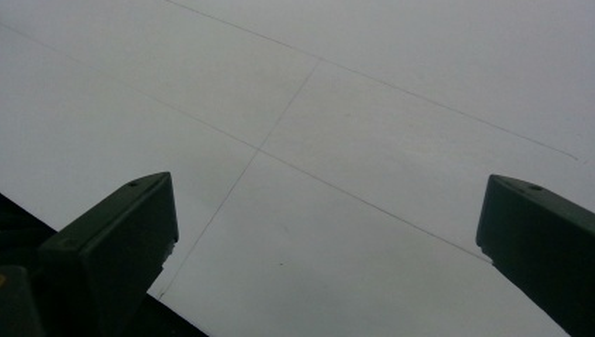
Check whether the spot at pixel (x=460, y=191) lies at a greater depth than the spot at pixel (x=133, y=48). Answer yes or no.
Answer:
No.
The spot at pixel (x=37, y=19) — depth? Round it.
Answer:
Approximately 11 in.
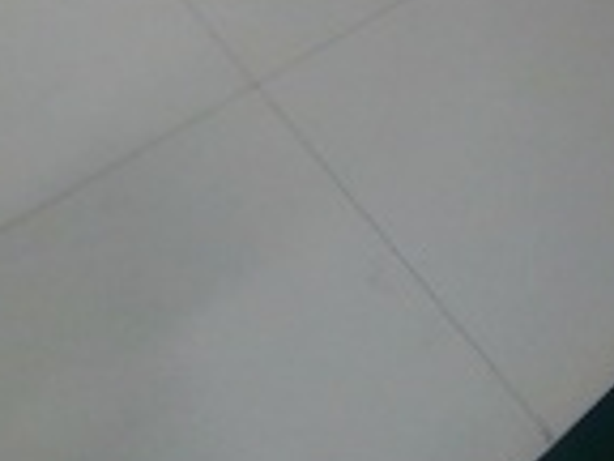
Check whether the spot at pixel (x=159, y=36) lies at a greater depth than the spot at pixel (x=155, y=347). Answer yes or no.
Answer:
Yes.
The spot at pixel (x=607, y=185) — depth? Round it.
Answer:
Approximately 10 in.
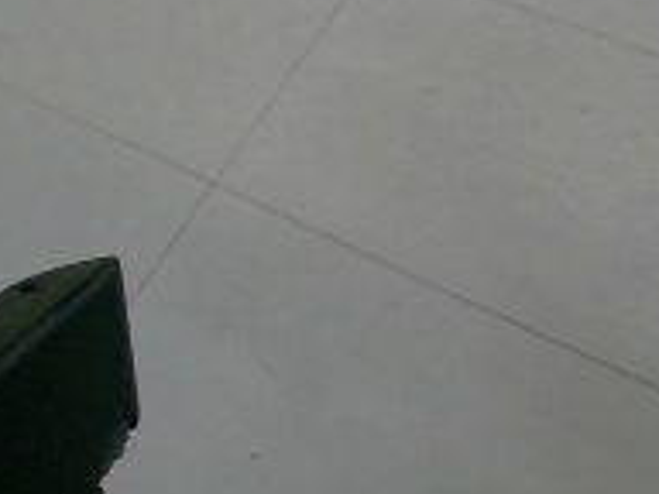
Check whether the spot at pixel (x=506, y=234) lies at a greater depth than the spot at pixel (x=187, y=142). Answer yes or no.
Answer:
No.
The spot at pixel (x=417, y=12) — depth? Round it.
Answer:
Approximately 9 in.
